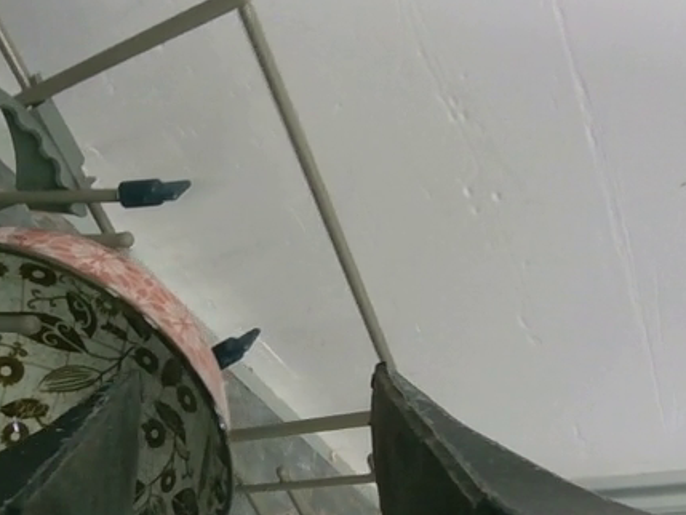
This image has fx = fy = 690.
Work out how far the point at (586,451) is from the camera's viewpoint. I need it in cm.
Around 55.4 cm.
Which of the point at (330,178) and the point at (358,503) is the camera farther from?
The point at (358,503), it's more distant.
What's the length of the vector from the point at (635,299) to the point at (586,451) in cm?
About 18.9 cm apart.
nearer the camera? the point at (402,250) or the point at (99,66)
That's the point at (99,66).
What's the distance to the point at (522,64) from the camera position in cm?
The depth is 30.5 cm.
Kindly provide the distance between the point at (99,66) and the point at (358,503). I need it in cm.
~44.8 cm
